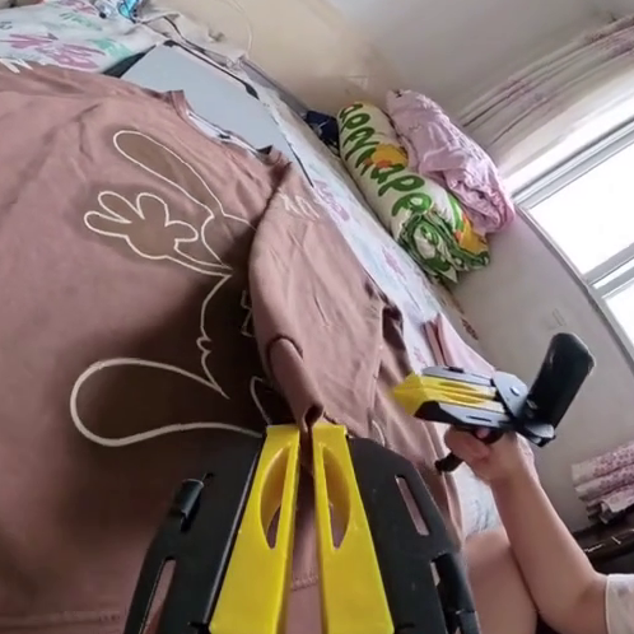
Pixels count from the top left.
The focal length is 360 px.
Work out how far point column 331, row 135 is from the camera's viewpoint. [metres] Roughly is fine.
Approx. 1.64m
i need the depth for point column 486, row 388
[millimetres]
Approx. 307mm
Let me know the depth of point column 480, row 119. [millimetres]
Approx. 1715mm
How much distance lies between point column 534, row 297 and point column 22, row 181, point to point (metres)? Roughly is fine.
Approx. 1.52m
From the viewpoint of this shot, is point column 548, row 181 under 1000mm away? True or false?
False
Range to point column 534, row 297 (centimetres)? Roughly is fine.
Approx. 129cm
